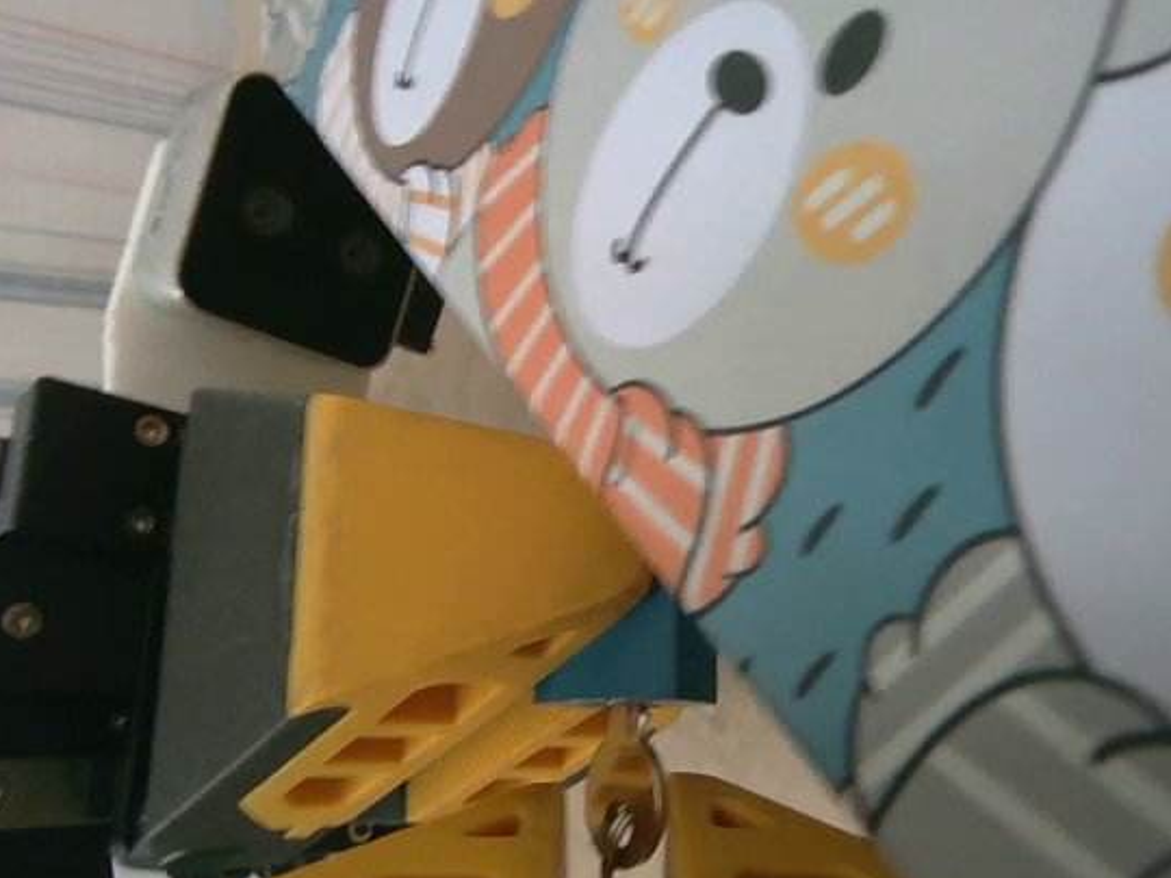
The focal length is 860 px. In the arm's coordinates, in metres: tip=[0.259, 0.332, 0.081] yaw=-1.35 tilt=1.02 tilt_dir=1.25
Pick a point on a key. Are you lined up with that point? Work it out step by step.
Key: pixel (623, 809)
Going straight down, the gripper lands at: (619, 818)
Offset right in the picture ≈ 0.005 m
Offset up in the picture ≈ 0.003 m
Picture right, in the arm's axes = (cos(yaw), sin(yaw)) = (cos(-1.35), sin(-1.35)) = (0.219, -0.976)
Picture up, in the arm's axes = (-sin(yaw), cos(yaw)) = (0.976, 0.219)
Move = offset right × picture right + offset up × picture up = 0.005 × (0.219, -0.976) + 0.003 × (0.976, 0.219) = (0.004, -0.004) m
Target = tip + move = (0.259, 0.332) + (0.004, -0.004) = (0.263, 0.328) m
Distance to move = √(0.004² + (-0.004)²) = 0.006 m
Lined up (within 0.02 m)? 0.006 < 0.02, so yes
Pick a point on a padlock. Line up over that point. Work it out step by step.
Padlock: pixel (658, 649)
Going straight down, the gripper lands at: (619, 818)
Offset right in the picture ≈ 0.005 m
Offset up in the picture ≈ 0.019 m
Picture right, in the arm's axes = (cos(yaw), sin(yaw)) = (cos(-1.35), sin(-1.35)) = (0.219, -0.976)
Picture up, in the arm's axes = (-sin(yaw), cos(yaw)) = (0.976, 0.219)
Move = offset right × picture right + offset up × picture up = 0.005 × (0.219, -0.976) + 0.019 × (0.976, 0.219) = (0.020, -0.001) m
Target = tip + move = (0.259, 0.332) + (0.020, -0.001) = (0.279, 0.331) m
Distance to move = √(0.020² + (-0.001)²) = 0.02002 m
Lined up before the move (within 0.02 m)? 0.02002 ≥ 0.02, so no
